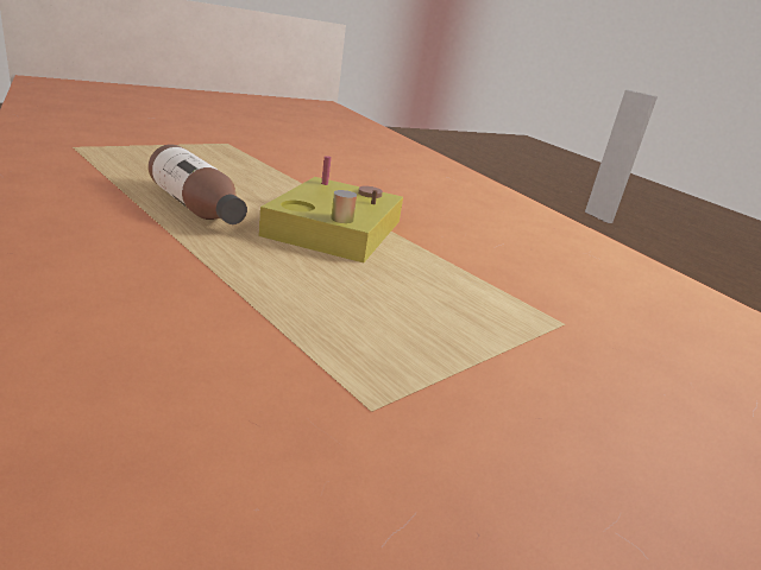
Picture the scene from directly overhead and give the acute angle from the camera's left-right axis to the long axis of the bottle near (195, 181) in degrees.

49°.

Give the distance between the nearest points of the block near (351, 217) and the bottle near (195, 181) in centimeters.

1.4 centimetres.

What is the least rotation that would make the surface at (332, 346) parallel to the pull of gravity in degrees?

90°.

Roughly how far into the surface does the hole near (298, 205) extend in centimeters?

0.5 centimetres.

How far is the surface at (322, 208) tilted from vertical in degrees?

90°.

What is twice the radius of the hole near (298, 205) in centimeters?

3.8 centimetres.

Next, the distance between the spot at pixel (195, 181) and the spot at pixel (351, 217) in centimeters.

17.6 centimetres.

